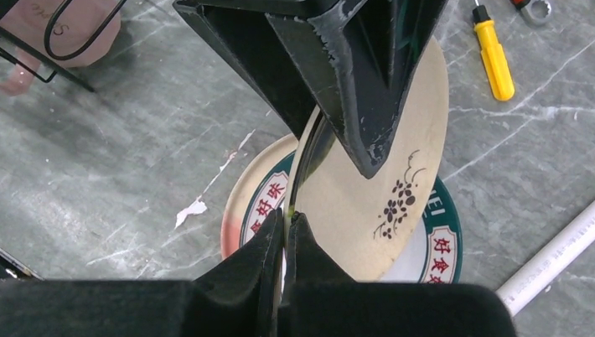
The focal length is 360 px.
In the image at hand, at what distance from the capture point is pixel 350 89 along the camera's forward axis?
0.105 m

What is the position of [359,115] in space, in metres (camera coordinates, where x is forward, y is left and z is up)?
(0.118, -0.020, 0.017)

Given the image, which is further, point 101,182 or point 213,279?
point 101,182

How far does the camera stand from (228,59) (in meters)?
0.137

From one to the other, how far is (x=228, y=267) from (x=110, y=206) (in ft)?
0.919

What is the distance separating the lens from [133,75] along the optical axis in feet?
1.096

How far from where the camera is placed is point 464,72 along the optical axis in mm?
374

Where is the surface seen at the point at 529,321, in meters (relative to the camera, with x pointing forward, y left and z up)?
(0.365, -0.238, -0.157)

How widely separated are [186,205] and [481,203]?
29.1 centimetres

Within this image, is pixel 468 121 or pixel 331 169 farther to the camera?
pixel 468 121

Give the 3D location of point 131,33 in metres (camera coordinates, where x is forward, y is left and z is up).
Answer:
(0.336, 0.152, 0.124)

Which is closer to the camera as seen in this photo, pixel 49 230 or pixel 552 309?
pixel 49 230

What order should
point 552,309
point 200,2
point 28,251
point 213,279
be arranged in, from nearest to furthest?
point 213,279, point 200,2, point 28,251, point 552,309

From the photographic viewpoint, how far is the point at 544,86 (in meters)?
0.385

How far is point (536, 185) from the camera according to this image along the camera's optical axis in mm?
376

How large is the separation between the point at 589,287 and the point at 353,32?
0.435 meters

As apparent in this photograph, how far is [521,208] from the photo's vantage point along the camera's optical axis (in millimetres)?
372

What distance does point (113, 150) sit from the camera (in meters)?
0.327

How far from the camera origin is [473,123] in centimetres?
37.2

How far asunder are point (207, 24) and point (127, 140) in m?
0.242

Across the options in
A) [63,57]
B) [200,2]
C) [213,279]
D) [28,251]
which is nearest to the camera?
[213,279]

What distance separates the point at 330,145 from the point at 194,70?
0.756 ft

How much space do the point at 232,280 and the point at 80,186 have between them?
302 millimetres
